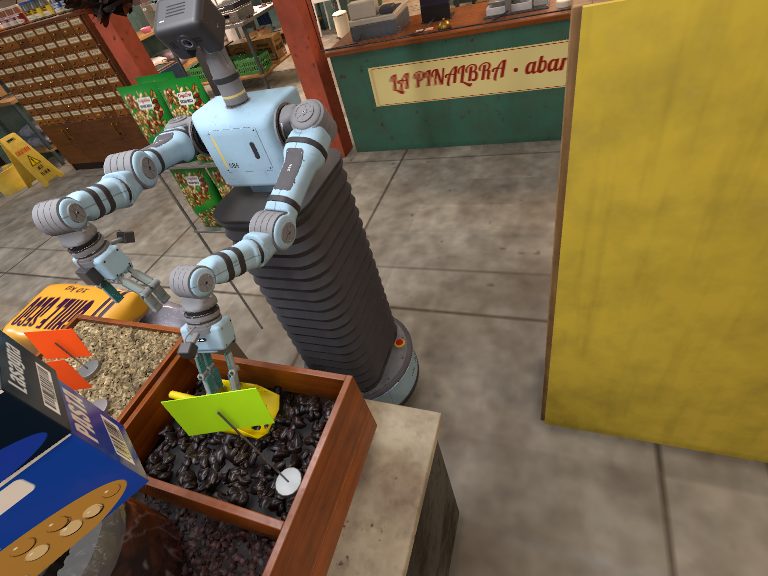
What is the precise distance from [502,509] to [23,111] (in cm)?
750.6

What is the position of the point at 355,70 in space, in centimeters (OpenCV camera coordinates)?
(-22.7, -173.0, 327.4)

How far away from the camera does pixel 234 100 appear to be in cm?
103.5

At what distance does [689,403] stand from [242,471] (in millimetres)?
1351

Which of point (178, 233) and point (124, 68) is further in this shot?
point (124, 68)

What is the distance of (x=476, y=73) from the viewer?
3015mm

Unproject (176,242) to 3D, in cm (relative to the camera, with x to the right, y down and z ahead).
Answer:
(-171.4, -37.6, 340.0)

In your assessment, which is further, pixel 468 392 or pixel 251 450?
pixel 468 392

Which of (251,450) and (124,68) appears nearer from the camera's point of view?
(251,450)

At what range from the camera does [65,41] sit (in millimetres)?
3876

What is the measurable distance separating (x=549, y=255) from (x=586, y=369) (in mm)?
1122

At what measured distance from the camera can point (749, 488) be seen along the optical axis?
1.374m

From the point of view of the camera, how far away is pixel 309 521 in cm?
69.5

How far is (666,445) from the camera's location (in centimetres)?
152.0

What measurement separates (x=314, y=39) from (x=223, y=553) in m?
3.452

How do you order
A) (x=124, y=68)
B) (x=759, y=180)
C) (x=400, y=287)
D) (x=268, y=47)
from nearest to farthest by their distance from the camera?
(x=759, y=180)
(x=400, y=287)
(x=124, y=68)
(x=268, y=47)

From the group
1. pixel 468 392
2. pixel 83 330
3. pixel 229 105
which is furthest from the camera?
pixel 468 392

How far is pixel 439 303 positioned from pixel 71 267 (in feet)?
10.573

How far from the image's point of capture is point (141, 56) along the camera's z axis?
12.488ft

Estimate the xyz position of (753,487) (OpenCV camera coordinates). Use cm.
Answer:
(123.3, 66.5, 137.3)

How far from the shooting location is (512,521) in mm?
1460

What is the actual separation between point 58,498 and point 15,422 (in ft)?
0.447

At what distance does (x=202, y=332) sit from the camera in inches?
30.30
